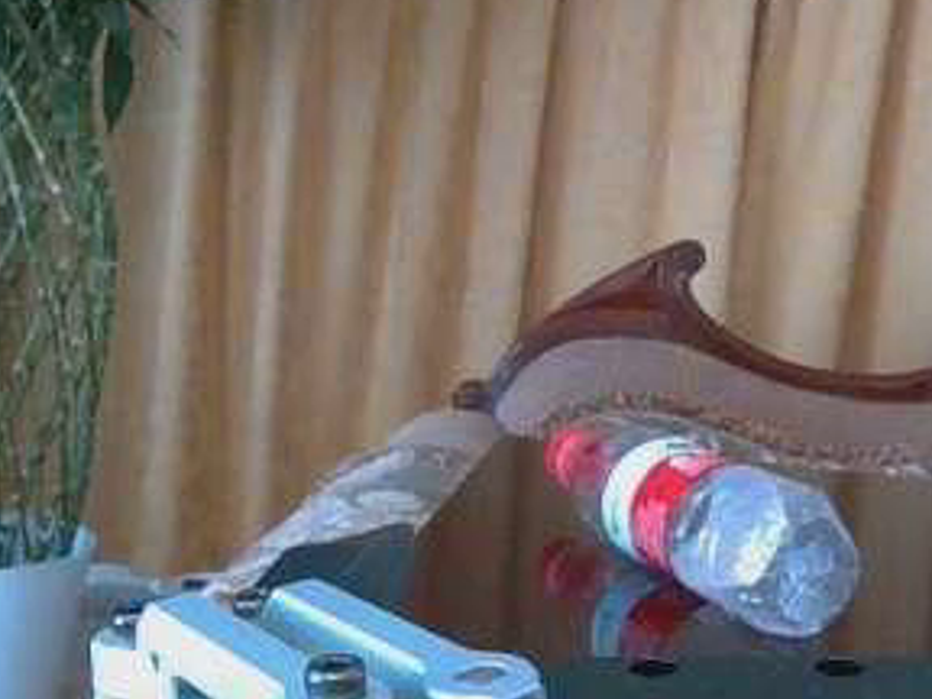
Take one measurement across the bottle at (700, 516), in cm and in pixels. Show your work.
Actual size: about 5.9 cm
Opposite edges: (668, 575), (733, 459)
Apparent size = sqrt((733 - 668)^2 + (575 - 459)^2) = 133 px
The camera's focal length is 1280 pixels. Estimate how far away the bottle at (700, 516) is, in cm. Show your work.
Distance from the camera = focal length * actual size / apparent size = 1280 * 5.9 / 133 = 56.8 cm
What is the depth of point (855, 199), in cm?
253.6
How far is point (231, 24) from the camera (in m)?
2.558
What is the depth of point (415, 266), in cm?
258.5
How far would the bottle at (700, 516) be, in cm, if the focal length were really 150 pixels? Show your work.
Distance from the camera = focal length * actual size / apparent size = 150 * 5.9 / 133 = 6.7 cm
